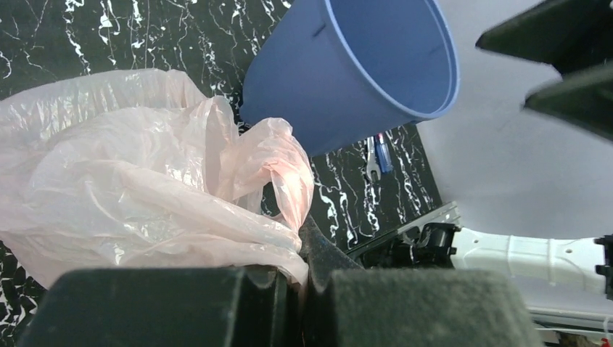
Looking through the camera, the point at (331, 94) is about thirty-six centimetres away.
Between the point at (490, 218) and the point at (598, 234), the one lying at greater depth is the point at (490, 218).
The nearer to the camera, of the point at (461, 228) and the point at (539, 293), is the point at (461, 228).
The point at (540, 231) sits seventy-one centimetres from the camera.
